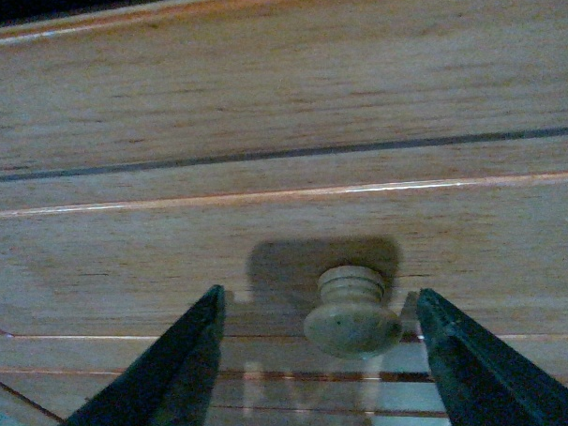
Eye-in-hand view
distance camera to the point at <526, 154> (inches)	2.9
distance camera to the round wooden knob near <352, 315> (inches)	3.5
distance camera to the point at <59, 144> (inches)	3.2
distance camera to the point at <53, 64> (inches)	2.7
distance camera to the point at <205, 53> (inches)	2.5
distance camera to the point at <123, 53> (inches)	2.6
